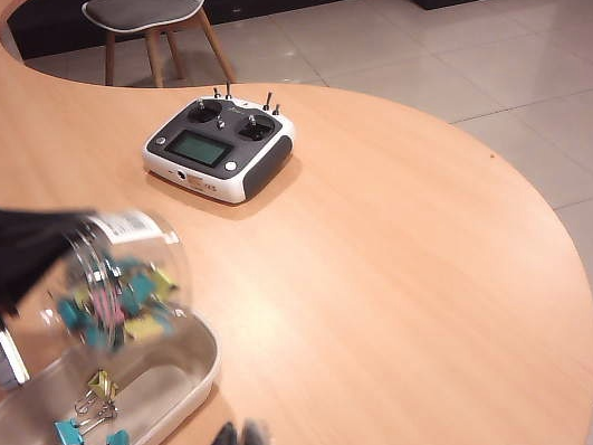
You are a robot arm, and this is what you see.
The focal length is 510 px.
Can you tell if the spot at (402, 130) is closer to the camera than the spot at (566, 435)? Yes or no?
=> no
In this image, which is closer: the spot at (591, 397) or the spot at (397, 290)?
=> the spot at (591, 397)
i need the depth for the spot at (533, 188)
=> ~62.6 centimetres
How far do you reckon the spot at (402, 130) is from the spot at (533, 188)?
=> ~19.7 centimetres
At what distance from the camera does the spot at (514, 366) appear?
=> ~44.7 centimetres
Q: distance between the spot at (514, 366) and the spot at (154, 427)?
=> ~30.5 centimetres
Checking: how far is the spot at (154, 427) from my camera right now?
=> ~36.1 centimetres
